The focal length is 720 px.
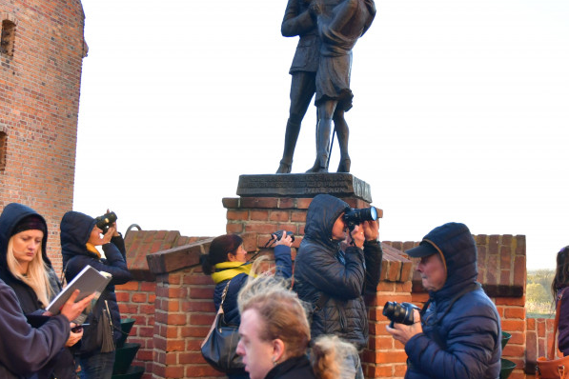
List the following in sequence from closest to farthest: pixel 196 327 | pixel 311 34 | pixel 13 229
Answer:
pixel 13 229, pixel 196 327, pixel 311 34

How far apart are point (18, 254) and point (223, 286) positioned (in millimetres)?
1285

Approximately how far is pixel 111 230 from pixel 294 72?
193 cm

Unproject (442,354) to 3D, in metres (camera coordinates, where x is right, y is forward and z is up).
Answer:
(0.66, 3.02, -0.69)

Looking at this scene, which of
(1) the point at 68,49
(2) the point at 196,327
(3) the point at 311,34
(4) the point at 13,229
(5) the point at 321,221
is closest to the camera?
(4) the point at 13,229

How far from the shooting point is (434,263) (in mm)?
3221

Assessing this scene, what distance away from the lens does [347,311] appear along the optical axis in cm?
409

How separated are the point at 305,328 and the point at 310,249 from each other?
67.6 inches

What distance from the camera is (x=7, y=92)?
17.2 meters

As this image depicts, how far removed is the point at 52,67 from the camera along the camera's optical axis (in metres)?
18.7

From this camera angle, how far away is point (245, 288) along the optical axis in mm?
2928

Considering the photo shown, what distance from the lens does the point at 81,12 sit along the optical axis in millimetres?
19752

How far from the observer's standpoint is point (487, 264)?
5269 millimetres

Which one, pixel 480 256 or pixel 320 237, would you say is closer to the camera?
pixel 320 237

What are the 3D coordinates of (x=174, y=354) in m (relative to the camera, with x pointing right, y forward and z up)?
(-0.71, 4.76, -1.08)

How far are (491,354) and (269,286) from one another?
1.02 m

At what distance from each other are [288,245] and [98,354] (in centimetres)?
138

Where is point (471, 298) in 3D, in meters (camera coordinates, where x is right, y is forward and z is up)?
(0.82, 3.14, -0.48)

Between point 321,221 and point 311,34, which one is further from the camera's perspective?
point 311,34

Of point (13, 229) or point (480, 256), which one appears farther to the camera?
point (480, 256)

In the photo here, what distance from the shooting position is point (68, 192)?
19.0 metres

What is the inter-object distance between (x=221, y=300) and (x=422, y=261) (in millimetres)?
1471

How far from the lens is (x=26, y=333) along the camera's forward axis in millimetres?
2835
